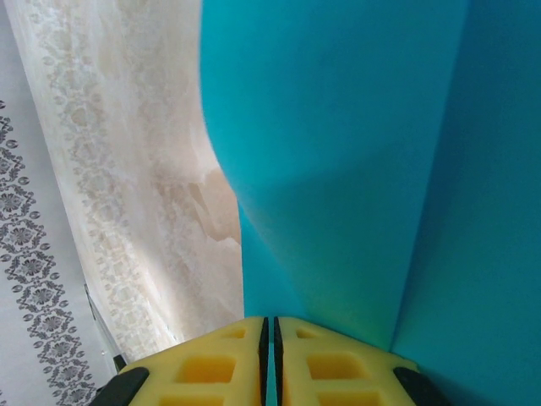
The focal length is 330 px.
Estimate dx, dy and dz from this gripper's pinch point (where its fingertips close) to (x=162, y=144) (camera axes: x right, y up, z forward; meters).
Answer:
(-0.045, 0.061, 0.044)

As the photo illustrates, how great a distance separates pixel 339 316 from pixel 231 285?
0.054 meters

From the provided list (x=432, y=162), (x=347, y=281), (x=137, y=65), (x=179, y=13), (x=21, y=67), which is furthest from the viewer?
(x=21, y=67)

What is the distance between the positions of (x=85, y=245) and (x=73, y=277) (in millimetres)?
219

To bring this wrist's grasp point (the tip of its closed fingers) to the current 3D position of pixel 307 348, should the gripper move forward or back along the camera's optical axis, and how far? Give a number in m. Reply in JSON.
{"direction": "back", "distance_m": 0.023}

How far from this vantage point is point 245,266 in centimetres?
10.2

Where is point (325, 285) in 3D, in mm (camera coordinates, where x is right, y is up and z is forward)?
(13, -18, 77)

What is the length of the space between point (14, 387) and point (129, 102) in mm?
696

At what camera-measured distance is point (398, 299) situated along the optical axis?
0.205ft

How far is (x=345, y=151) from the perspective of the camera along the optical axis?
0.062 metres

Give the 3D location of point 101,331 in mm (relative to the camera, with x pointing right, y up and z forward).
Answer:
(-315, -233, 613)

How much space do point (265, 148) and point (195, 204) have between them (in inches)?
2.19

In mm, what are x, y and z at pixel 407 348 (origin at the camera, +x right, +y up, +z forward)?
(27, -28, 64)

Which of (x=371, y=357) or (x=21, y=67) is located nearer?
(x=371, y=357)

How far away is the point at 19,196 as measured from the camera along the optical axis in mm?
532

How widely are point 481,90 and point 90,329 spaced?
766 millimetres

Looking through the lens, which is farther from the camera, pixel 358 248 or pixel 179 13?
pixel 179 13

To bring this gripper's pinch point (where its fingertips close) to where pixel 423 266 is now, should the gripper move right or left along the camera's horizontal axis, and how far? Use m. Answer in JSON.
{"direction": "right", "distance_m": 0.026}

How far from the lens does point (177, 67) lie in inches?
4.31

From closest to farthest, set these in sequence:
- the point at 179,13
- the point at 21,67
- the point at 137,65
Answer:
the point at 179,13
the point at 137,65
the point at 21,67

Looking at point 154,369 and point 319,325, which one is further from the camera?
point 319,325

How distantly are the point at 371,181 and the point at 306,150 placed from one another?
16mm

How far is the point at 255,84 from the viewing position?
0.077 m

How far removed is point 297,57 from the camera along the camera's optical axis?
0.065 m

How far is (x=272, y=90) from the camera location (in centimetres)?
7.3

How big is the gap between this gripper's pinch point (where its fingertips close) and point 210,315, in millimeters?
62

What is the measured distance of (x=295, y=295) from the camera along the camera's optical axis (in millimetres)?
88
